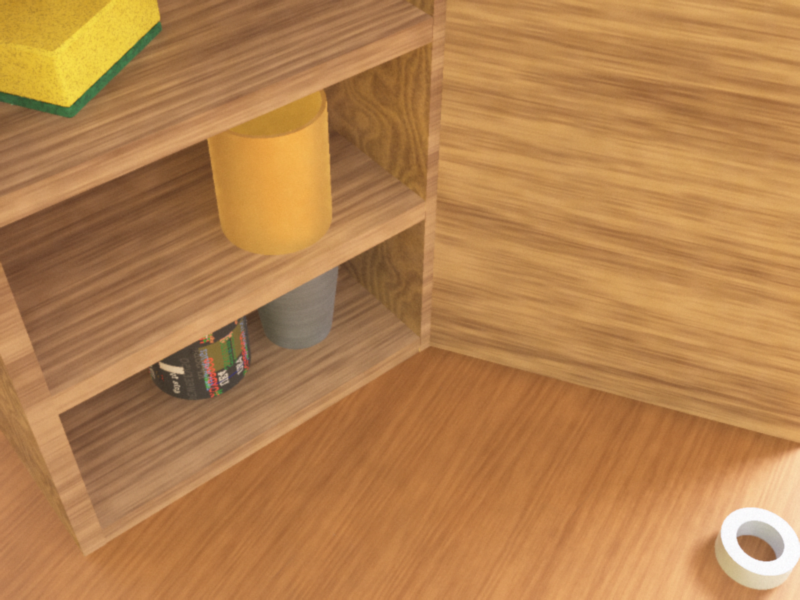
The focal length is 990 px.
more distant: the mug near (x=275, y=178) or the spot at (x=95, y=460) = The spot at (x=95, y=460)
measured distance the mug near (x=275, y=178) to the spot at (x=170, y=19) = 11.1 centimeters
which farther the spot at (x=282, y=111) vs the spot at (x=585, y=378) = The spot at (x=585, y=378)
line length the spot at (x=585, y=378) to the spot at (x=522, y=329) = 6.5 centimeters
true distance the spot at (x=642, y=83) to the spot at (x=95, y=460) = 45.0 centimeters
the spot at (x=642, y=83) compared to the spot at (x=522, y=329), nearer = The spot at (x=642, y=83)
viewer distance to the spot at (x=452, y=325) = 77.8 centimeters
